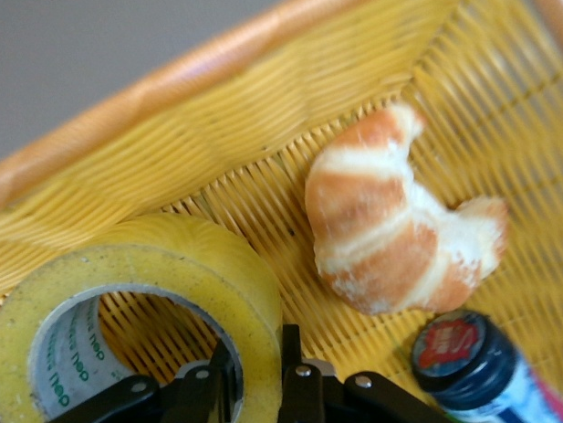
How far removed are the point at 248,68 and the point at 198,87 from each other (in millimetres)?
18

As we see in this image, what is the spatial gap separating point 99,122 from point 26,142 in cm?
10.1

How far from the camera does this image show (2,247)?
5.39 inches

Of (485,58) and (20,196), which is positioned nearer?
(20,196)

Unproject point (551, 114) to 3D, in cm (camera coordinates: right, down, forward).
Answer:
(10.7, -3.8, 13.8)

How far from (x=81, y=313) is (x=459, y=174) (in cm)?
18.8

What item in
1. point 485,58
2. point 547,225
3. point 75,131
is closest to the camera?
point 75,131

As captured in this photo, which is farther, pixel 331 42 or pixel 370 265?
pixel 370 265

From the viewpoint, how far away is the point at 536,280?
185 millimetres

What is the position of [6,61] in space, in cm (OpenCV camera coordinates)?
(-13.4, -7.3, 17.3)

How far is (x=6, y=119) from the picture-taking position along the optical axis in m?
0.18

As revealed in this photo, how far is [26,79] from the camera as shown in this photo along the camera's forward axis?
174 millimetres

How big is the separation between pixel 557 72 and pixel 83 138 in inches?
6.63

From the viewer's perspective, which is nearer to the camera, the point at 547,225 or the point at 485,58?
the point at 485,58

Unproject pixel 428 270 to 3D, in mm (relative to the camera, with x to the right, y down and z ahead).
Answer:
(60, 24, 143)

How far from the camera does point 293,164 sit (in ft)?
0.59

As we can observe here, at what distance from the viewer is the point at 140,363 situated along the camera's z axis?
0.20 metres

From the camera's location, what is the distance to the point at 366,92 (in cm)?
16.5

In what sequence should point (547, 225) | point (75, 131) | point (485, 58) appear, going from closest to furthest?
point (75, 131) → point (485, 58) → point (547, 225)

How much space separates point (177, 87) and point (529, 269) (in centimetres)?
19.3

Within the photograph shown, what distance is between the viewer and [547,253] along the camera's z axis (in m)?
0.17

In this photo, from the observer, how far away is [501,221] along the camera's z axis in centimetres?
16.2
